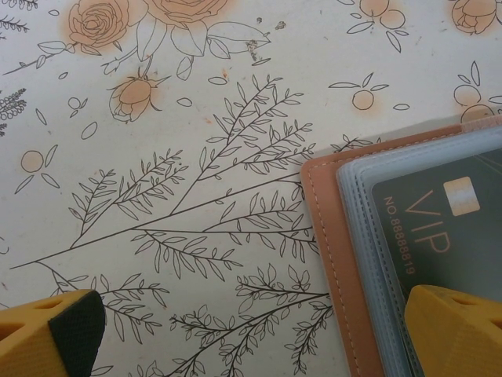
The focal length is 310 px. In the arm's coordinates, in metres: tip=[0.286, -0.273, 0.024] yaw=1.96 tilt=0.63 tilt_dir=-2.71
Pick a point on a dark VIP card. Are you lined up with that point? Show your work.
Dark VIP card: pixel (440, 212)
Spot straight below the gripper: (255, 295)
Offset right in the picture ≈ 0.060 m
Offset up in the picture ≈ 0.027 m
Picture right, in the arm's axes = (cos(yaw), sin(yaw)) = (cos(1.96), sin(1.96)) = (-0.379, 0.925)
Picture up, in the arm's axes = (-sin(yaw), cos(yaw)) = (-0.925, -0.379)
Move = offset right × picture right + offset up × picture up = 0.060 × (-0.379, 0.925) + 0.027 × (-0.925, -0.379) = (-0.048, 0.045) m
Target = tip + move = (0.286, -0.273) + (-0.048, 0.045) = (0.238, -0.228) m
Length of the move = √((-0.048)² + 0.045²) = 0.066 m
Lined up (within 0.02 m)? 0.066 ≥ 0.02, so no
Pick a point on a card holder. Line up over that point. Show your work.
Card holder: pixel (321, 188)
Spot straight below the gripper: (255, 295)
Offset right in the picture ≈ 0.025 m
Offset up in the picture ≈ 0.038 m
Picture right, in the arm's axes = (cos(yaw), sin(yaw)) = (cos(1.96), sin(1.96)) = (-0.379, 0.925)
Picture up, in the arm's axes = (-sin(yaw), cos(yaw)) = (-0.925, -0.379)
Move = offset right × picture right + offset up × picture up = 0.025 × (-0.379, 0.925) + 0.038 × (-0.925, -0.379) = (-0.045, 0.009) m
Target = tip + move = (0.286, -0.273) + (-0.045, 0.009) = (0.241, -0.264) m
Length of the move = √((-0.045)² + 0.009²) = 0.046 m
Lined up before the move (within 0.02 m)? 0.046 ≥ 0.02, so no
